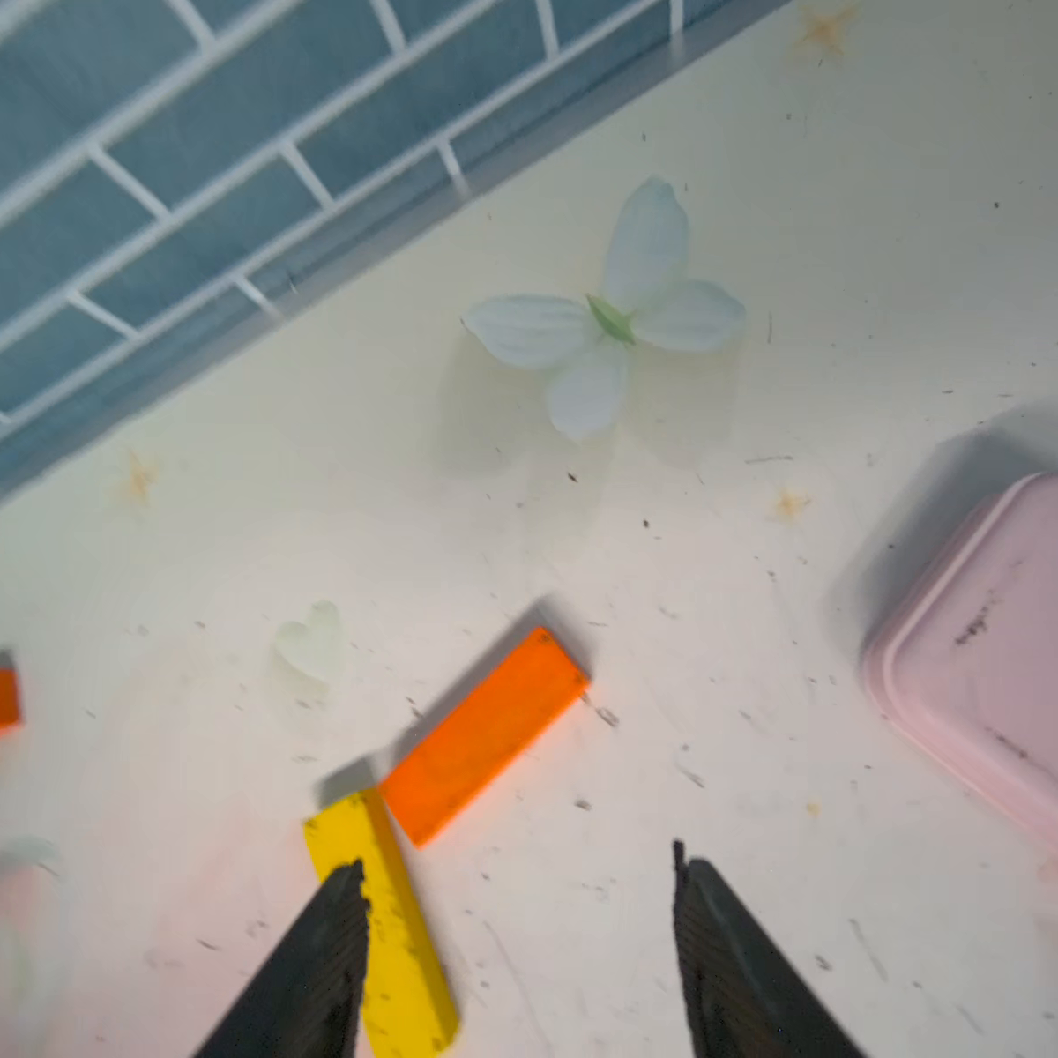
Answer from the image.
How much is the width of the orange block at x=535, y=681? 28 millimetres.
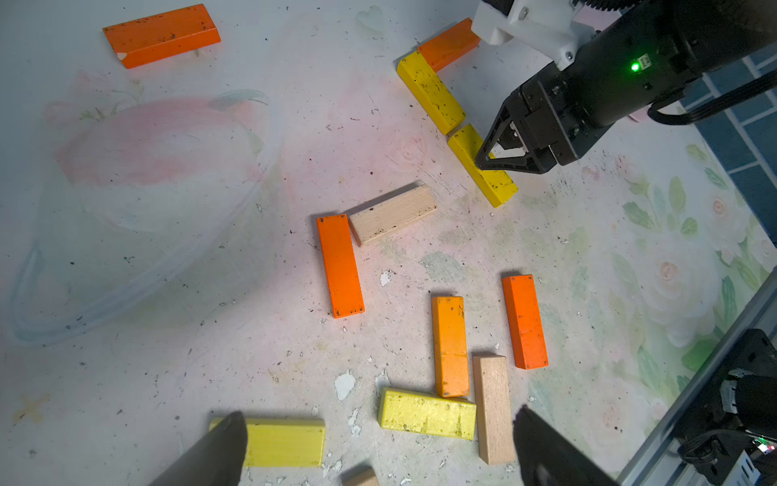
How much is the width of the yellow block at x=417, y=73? 33 millimetres.
